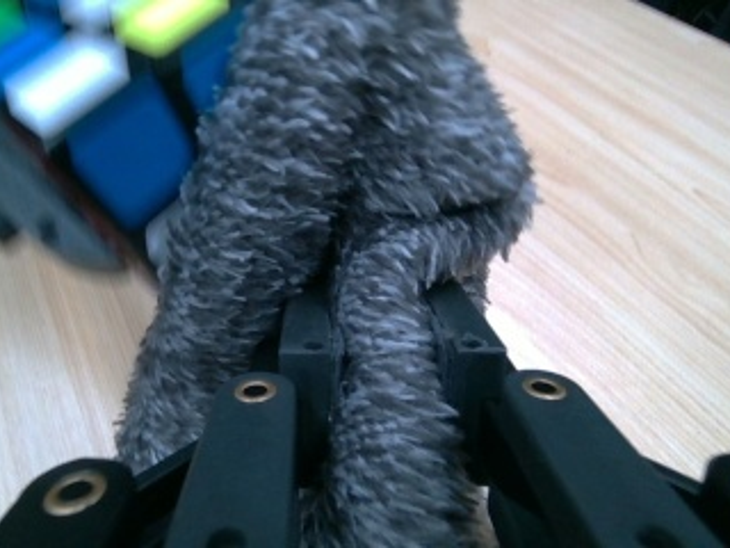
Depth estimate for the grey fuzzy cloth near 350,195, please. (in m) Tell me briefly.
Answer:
From the lens, the grey fuzzy cloth near 350,195 is about 0.092m away.
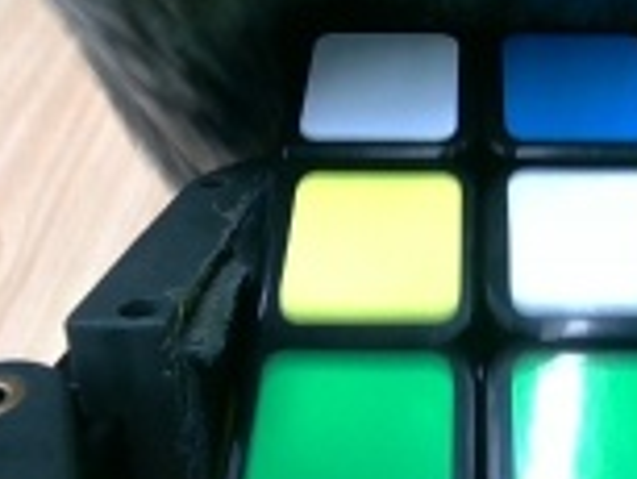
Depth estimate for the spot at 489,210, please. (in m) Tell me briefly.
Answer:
From the lens, the spot at 489,210 is about 0.090m away.
